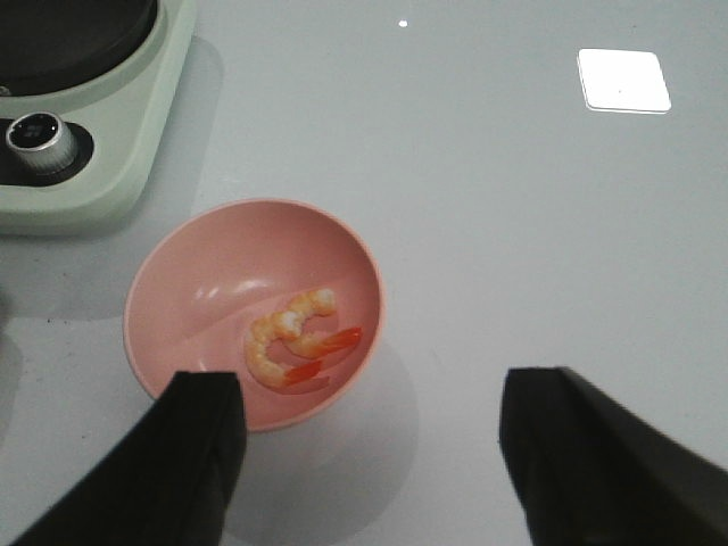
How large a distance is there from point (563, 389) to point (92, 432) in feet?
0.961

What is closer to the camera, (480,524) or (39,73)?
(480,524)

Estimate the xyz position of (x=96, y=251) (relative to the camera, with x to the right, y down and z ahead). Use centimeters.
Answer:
(-17.6, -0.5, 37.5)

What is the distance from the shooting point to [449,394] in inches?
12.92

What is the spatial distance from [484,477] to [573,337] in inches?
4.10

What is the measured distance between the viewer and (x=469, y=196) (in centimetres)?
40.2

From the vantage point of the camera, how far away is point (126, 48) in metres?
0.379

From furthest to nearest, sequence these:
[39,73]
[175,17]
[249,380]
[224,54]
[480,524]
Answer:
[224,54], [175,17], [39,73], [249,380], [480,524]

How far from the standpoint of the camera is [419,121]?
1.441 feet

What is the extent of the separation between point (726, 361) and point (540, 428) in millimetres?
314

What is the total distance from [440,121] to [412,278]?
0.144 meters

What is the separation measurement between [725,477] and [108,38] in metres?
0.413

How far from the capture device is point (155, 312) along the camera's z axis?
1.004ft

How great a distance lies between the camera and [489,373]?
0.335m

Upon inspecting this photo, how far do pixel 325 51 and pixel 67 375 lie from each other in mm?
319

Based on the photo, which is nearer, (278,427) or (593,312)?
(278,427)

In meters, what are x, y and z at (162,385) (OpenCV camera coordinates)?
(-0.099, 0.063, 0.282)

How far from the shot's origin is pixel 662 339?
348mm

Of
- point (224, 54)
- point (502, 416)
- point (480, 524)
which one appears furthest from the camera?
point (224, 54)

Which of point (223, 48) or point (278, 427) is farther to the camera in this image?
point (223, 48)

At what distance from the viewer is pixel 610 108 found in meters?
0.449

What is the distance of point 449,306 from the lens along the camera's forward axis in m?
0.357

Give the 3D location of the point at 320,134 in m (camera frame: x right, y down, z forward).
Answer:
(-0.031, -0.096, 0.431)
